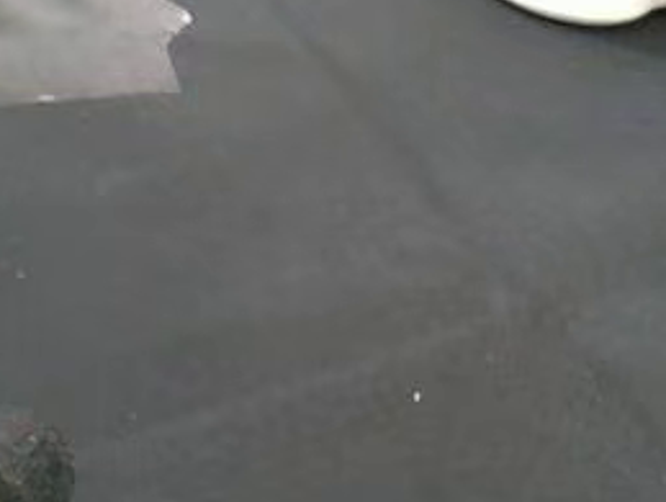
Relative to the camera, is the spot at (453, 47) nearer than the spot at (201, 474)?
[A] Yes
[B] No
[B]
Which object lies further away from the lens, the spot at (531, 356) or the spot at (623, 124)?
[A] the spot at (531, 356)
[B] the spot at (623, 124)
[B]
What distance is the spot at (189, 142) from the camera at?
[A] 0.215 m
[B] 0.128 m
[A]
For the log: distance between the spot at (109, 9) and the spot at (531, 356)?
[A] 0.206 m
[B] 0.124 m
[B]
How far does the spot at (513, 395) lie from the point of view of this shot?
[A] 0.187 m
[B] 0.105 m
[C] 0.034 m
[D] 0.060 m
[A]
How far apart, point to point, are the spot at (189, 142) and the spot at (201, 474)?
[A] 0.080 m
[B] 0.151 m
[A]
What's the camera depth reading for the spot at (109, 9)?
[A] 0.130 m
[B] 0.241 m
[B]
